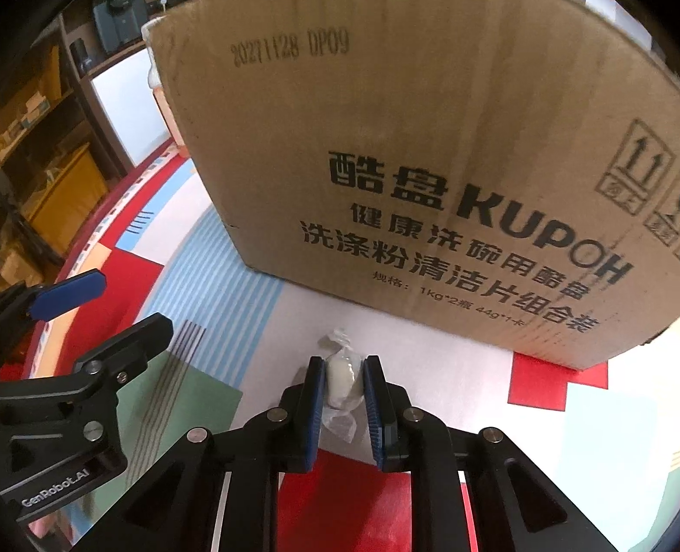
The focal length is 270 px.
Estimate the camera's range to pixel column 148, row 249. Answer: ~192 millimeters.
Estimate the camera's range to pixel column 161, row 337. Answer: ~98 millimeters.
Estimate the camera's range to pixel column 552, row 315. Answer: ~83 millimeters.
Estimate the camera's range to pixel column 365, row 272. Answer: ~115 millimeters.
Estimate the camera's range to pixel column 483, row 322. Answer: ~110 millimeters.
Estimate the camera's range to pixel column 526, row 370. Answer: ~120 millimeters.
